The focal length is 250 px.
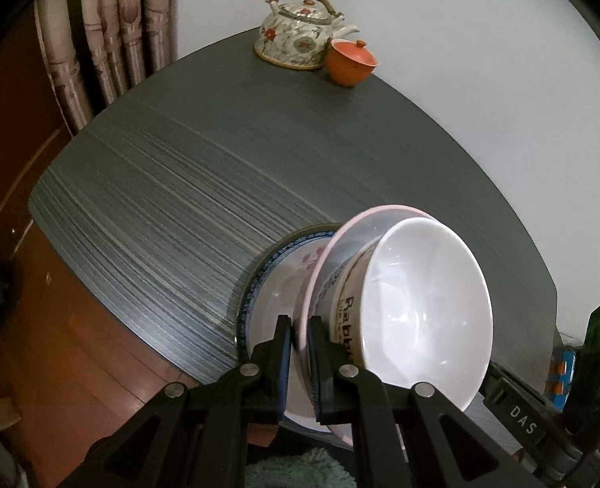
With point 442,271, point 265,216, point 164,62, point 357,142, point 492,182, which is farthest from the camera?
point 164,62

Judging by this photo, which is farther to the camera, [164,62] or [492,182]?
[164,62]

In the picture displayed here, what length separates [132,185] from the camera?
0.738 ft

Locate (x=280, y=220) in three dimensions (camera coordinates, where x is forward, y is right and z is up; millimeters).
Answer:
(261, -21, 25)

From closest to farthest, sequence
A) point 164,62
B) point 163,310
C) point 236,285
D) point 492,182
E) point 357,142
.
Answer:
1. point 163,310
2. point 236,285
3. point 357,142
4. point 492,182
5. point 164,62

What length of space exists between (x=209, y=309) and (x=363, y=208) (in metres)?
0.21

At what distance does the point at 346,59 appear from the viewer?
29.5cm

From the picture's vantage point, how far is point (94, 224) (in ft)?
0.65

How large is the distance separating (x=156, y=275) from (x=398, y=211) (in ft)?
0.69

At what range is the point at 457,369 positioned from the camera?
0.12 meters

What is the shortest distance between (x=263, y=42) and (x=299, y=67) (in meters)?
0.08

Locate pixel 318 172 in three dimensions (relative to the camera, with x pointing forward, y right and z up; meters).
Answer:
(0.293, 0.022, 0.087)

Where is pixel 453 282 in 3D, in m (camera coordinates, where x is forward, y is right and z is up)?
(0.142, 0.104, -0.026)

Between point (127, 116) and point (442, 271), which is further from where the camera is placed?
point (127, 116)

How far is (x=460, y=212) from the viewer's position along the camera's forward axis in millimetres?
359

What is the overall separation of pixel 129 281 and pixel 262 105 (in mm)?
280

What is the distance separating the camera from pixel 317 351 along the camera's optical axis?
88 mm

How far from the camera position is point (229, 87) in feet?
0.99

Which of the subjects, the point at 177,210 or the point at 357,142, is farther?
the point at 357,142

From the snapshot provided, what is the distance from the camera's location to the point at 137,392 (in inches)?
22.06

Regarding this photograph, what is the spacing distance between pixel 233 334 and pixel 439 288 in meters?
0.17

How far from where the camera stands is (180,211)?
0.23 meters

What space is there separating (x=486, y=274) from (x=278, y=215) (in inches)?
14.63
